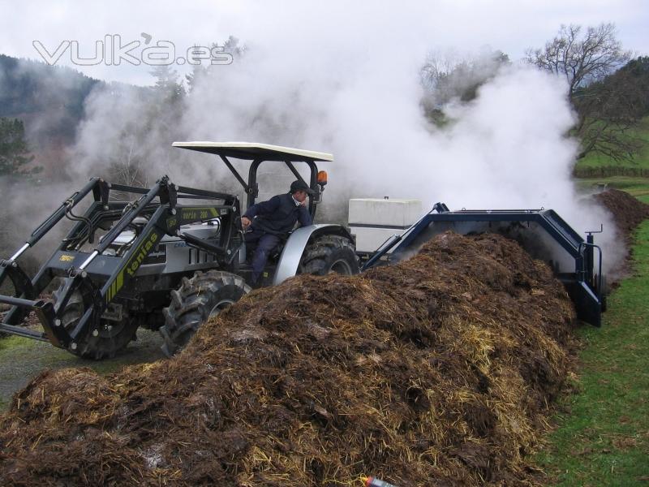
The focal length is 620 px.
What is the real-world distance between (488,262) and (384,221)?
631cm

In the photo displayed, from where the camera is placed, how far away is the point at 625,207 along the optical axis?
18.6 meters

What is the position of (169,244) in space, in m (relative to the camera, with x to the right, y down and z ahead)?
(-1.62, 0.01, 6.51)

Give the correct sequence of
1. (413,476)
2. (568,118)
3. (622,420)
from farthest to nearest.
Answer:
1. (568,118)
2. (622,420)
3. (413,476)

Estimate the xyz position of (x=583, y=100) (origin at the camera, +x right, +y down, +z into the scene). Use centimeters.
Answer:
(1119, -618, 2683)

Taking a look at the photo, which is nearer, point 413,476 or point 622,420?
point 413,476

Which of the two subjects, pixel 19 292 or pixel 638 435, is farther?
pixel 19 292

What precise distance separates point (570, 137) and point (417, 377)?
20717mm

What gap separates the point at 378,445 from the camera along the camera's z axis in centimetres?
342

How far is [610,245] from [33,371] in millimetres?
11913

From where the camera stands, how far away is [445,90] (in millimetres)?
19484

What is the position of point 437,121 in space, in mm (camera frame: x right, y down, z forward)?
(3387, -3654, 18594)

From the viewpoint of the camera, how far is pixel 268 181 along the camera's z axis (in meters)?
12.2

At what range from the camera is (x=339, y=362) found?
12.6 feet

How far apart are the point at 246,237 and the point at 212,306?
1692 millimetres

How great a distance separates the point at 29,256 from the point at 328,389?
1450cm

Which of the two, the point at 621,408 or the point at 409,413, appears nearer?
the point at 409,413

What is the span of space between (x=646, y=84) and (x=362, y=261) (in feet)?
114

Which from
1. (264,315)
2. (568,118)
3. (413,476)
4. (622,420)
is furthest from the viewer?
(568,118)

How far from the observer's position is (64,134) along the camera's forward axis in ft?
64.7

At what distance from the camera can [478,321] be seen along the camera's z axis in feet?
17.8

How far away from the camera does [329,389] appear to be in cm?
352

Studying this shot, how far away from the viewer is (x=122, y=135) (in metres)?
20.0
